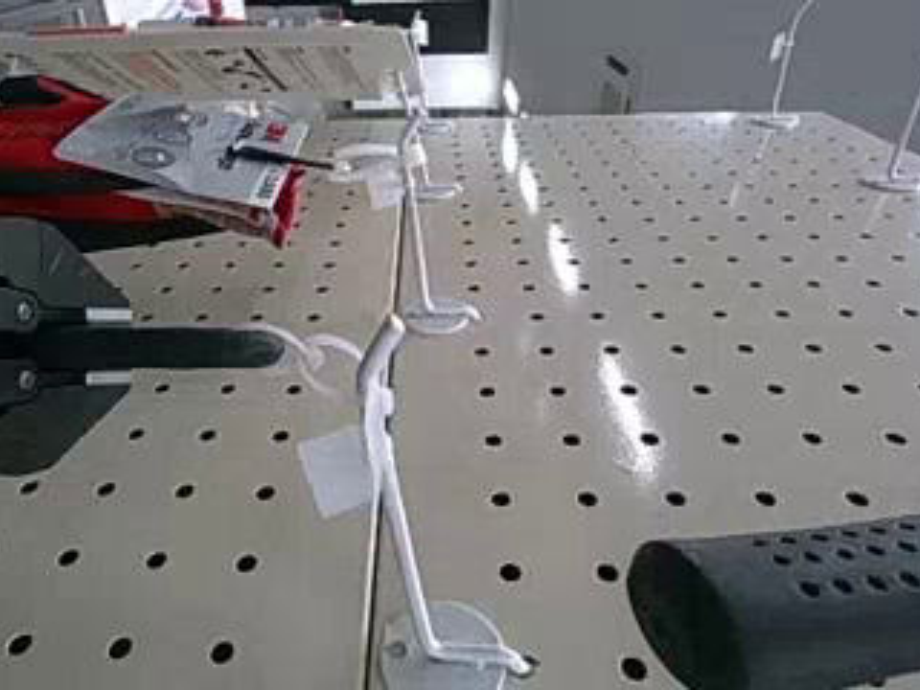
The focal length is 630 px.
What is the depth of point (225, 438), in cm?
24.2
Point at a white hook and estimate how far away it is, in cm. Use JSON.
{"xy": [898, 182], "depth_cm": 42.3}
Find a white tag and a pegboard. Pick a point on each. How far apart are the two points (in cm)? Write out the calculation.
White tag: pixel (332, 452), depth ≈ 12.6 cm
Pegboard: pixel (711, 380), depth ≈ 25.6 cm
Difference across the image ≈ 14.6 cm
Depth difference = 25.6 - 12.6 = 13.0 cm
Straight-line distance = sqrt(difference across the image^2 + depth difference^2) = sqrt(14.6^2 + 13.0^2) = 19.5 cm
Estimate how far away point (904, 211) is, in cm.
38.8
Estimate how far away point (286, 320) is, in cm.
31.3
